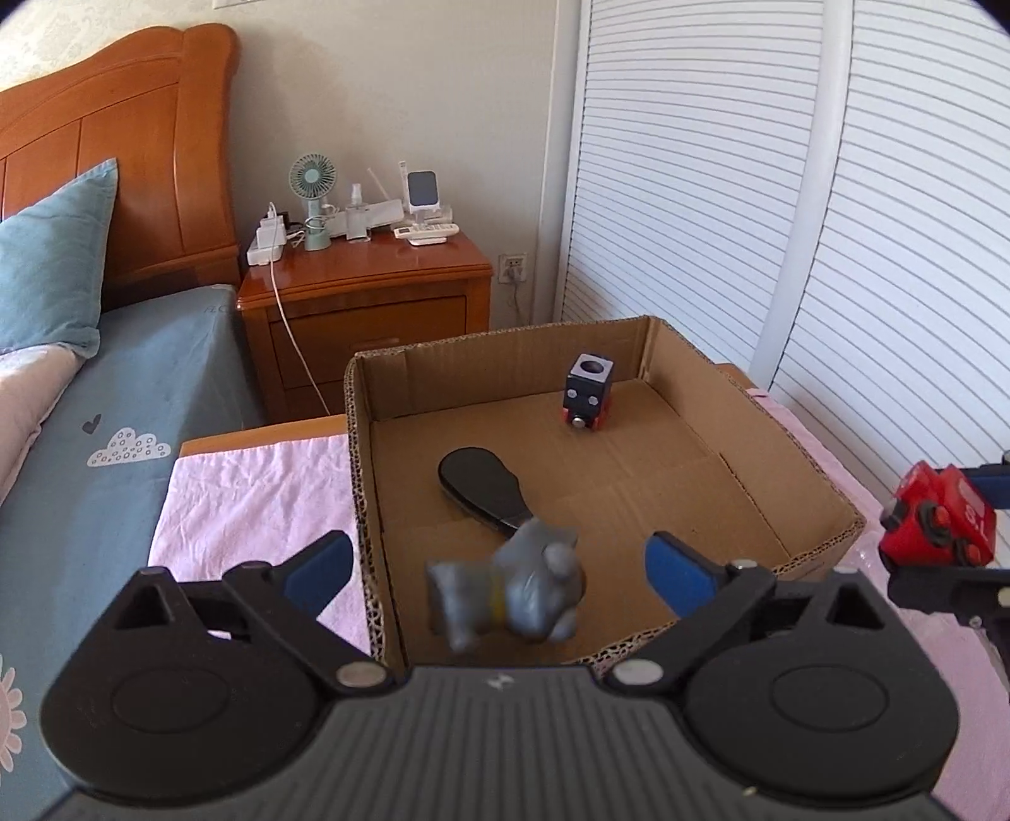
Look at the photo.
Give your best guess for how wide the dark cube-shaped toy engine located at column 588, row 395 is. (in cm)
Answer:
3.2 cm
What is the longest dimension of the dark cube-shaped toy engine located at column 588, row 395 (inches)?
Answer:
2.2 in
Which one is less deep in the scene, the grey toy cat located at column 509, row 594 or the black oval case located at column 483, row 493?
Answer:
the grey toy cat
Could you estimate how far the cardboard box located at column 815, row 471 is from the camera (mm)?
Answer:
231 mm
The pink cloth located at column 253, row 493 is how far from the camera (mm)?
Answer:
301 mm
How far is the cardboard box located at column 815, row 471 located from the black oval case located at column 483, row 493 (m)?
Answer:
0.201 m
